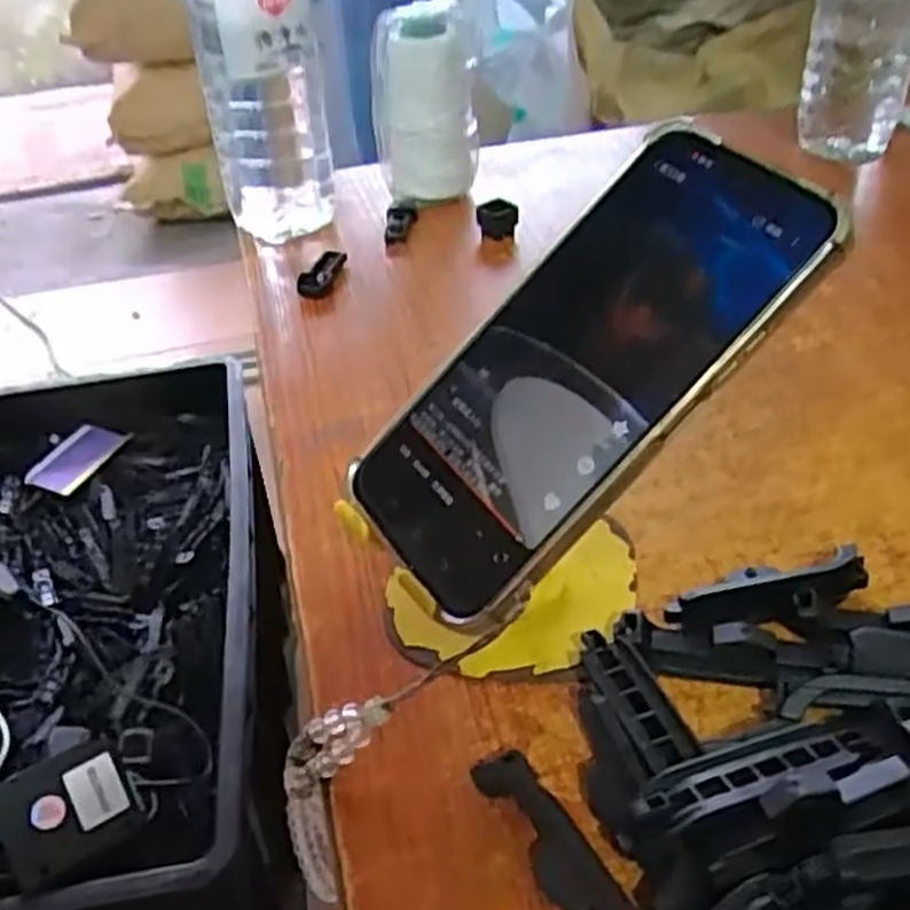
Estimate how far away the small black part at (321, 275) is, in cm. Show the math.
Edge pixels: (332, 250), (307, 299)
True span across the line of sight: about 3.1 cm
Span in the image = sqrt((332 - 307)^2 + (299 - 250)^2) = 55 px
Focal length: about 920 px
Depth = focal length * true span / span in the image = 920 * 3.1 / 55 = 51.9 cm
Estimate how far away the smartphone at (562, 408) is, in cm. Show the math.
Edge pixels: (772, 171), (399, 578)
True span across the line of sight: about 17.6 cm
Span in the image = sqrt((772 - 399)^2 + (578 - 171)^2) = 552 px
Depth = focal length * true span / span in the image = 920 * 17.6 / 552 = 29.3 cm
